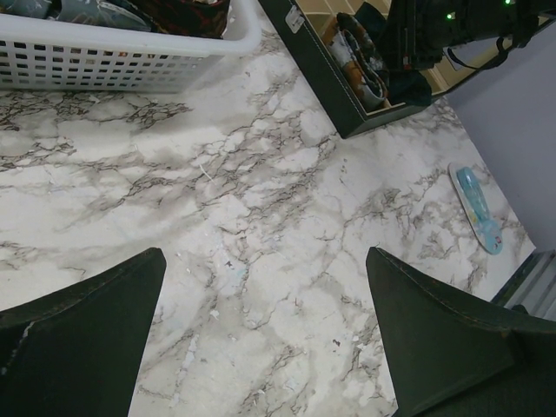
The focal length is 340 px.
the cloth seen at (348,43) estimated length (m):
0.120
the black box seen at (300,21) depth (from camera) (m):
0.448
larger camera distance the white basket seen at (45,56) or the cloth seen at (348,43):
cloth
